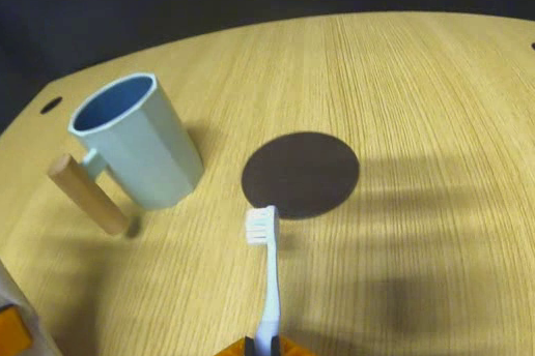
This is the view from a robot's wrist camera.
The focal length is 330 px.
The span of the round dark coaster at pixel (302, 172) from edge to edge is 3.6 inches.
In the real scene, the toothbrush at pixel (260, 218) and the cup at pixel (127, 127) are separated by 4.5 inches, point to point.
